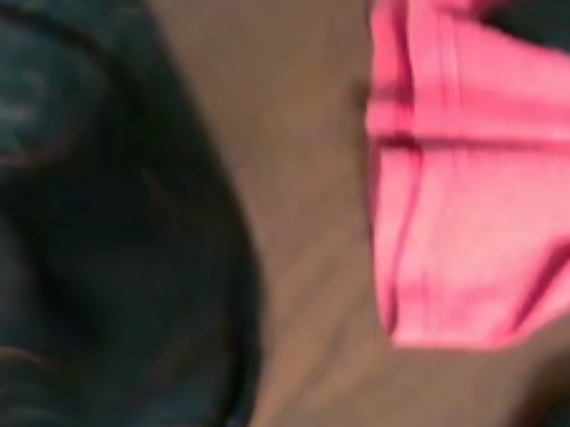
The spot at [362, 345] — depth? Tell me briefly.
About 37 centimetres from the camera.

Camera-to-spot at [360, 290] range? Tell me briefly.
Roughly 38 centimetres from the viewpoint.

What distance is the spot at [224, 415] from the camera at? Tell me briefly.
The spot at [224, 415] sits about 36 centimetres away.

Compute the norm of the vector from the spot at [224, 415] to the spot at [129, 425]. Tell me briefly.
~4 centimetres

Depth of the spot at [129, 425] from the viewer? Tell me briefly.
It's about 34 centimetres away.

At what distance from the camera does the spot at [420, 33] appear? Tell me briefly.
Its depth is about 38 centimetres.

